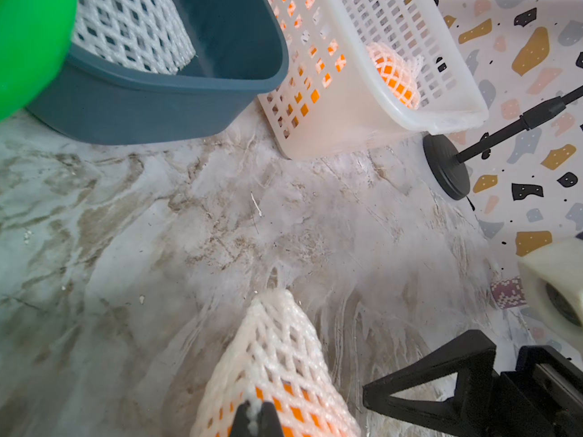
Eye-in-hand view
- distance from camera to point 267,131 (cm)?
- about 27 cm
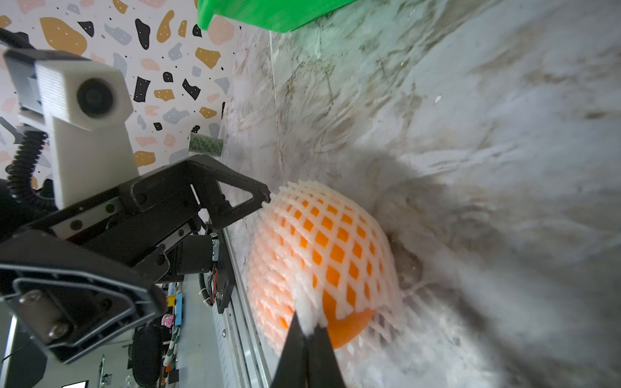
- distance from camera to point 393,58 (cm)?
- about 15 cm
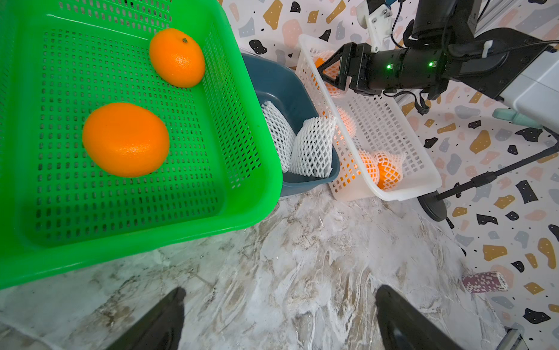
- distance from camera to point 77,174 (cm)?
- about 21 cm
